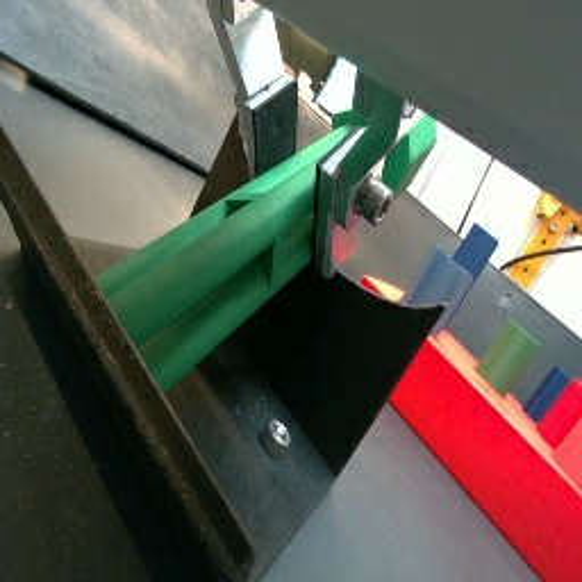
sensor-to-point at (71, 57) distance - 11.0 inches
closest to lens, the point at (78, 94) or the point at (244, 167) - The point at (244, 167)
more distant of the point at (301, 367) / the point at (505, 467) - The point at (505, 467)
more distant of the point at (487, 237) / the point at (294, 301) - The point at (487, 237)
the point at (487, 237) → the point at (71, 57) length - 17.0 inches
